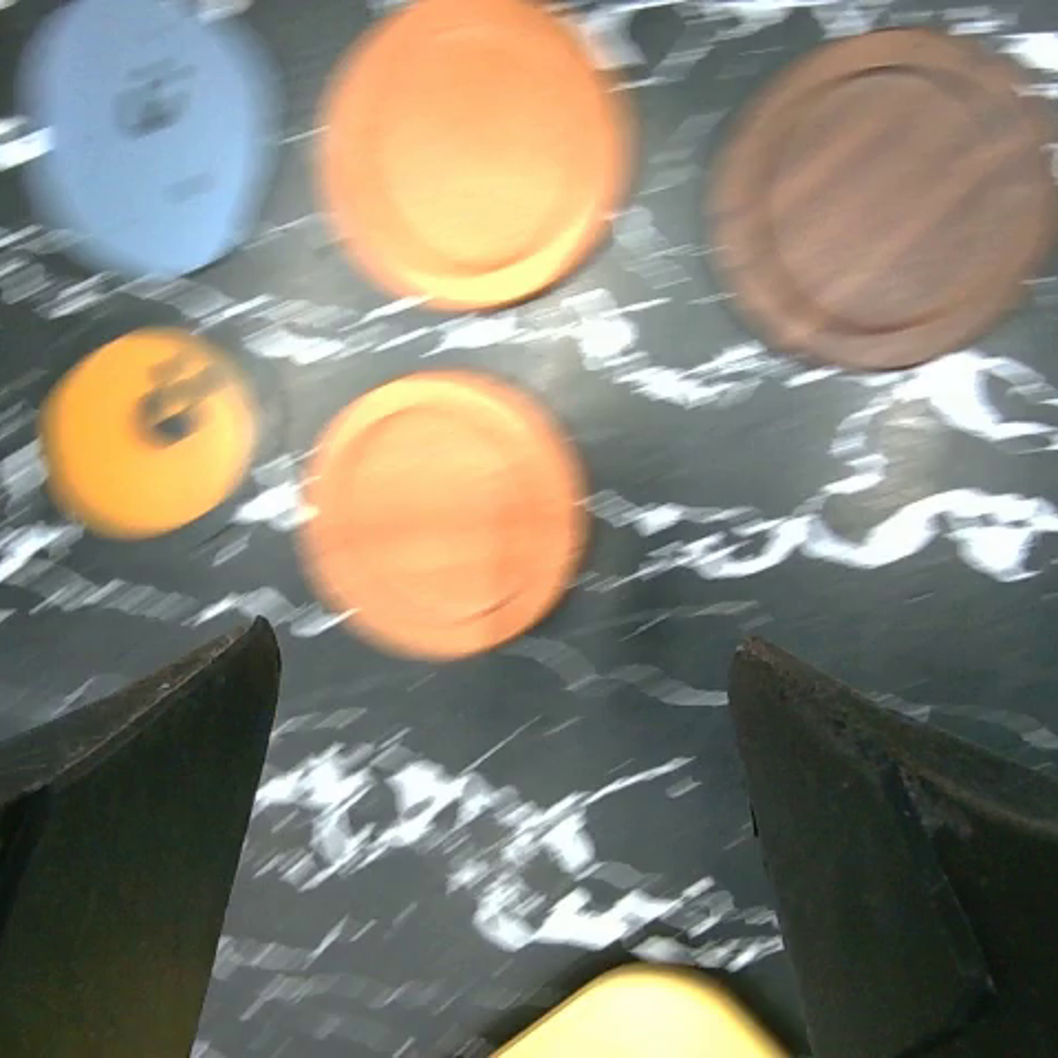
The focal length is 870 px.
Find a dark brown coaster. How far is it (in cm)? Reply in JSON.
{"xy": [884, 195], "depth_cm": 23.2}
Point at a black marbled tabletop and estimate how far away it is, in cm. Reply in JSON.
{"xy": [1054, 728], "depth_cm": 25.3}
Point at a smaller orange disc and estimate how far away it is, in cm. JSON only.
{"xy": [150, 433], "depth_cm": 29.0}
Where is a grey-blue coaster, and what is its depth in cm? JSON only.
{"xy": [144, 133], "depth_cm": 27.1}
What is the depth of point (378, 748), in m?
0.295
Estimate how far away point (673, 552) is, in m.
0.265
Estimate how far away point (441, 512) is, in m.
0.270
